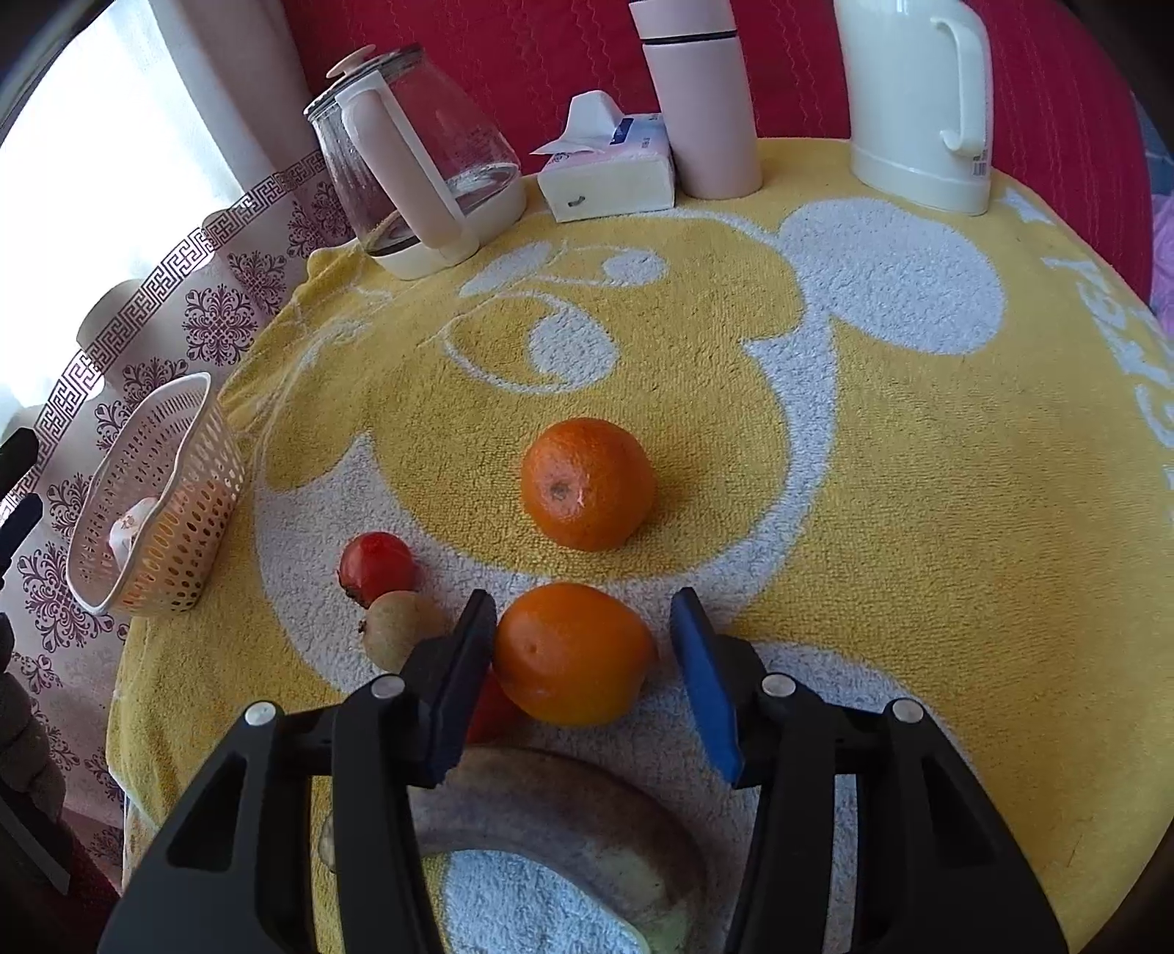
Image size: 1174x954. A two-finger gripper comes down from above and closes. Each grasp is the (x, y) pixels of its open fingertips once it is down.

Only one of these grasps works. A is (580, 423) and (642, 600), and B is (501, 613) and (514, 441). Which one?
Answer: A

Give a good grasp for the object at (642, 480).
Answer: [[511, 517], [682, 466]]

